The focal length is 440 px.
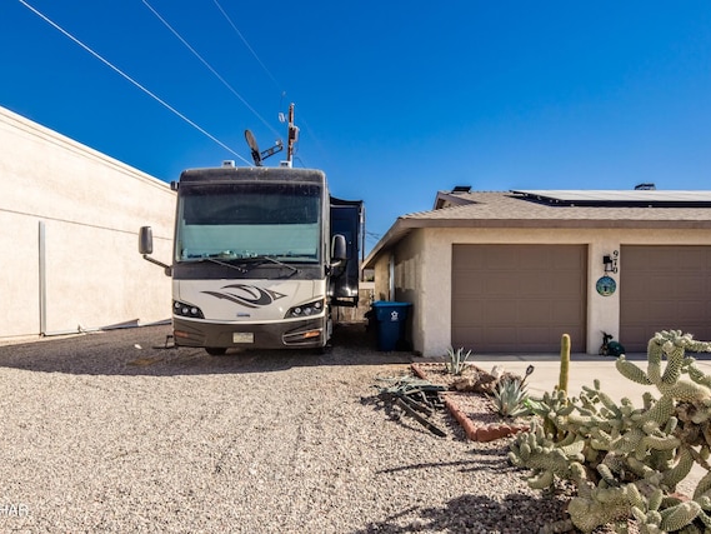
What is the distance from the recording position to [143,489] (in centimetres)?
296

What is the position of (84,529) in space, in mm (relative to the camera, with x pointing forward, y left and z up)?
(2483, 1575, -1523)

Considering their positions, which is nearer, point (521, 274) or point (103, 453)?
point (103, 453)

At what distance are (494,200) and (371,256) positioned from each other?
18.0 feet

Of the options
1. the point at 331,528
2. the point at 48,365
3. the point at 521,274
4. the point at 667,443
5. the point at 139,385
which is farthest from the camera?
the point at 521,274

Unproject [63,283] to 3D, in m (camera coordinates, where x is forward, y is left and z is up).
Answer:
(11.21, 7.68, -0.43)

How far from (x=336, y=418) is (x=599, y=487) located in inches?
109

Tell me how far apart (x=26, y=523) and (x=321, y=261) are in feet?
16.1

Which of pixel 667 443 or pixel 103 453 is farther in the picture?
pixel 103 453

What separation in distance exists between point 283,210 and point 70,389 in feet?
12.6

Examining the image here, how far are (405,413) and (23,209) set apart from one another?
10489mm

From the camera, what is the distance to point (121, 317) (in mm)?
13380

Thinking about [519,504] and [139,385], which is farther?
[139,385]

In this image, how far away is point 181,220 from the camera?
6.97m

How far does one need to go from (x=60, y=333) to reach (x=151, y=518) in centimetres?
1065

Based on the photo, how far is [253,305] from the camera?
6.73 metres

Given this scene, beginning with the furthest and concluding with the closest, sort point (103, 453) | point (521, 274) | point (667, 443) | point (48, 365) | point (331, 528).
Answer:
point (521, 274), point (48, 365), point (103, 453), point (331, 528), point (667, 443)

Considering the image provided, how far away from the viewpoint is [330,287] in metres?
7.93

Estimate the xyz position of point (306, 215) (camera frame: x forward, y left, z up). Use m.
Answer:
(6.99, 0.79, 0.82)

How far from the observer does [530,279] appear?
853 cm

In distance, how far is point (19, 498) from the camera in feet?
9.21

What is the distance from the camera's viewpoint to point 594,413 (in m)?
2.69

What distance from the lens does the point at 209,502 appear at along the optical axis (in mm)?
2820
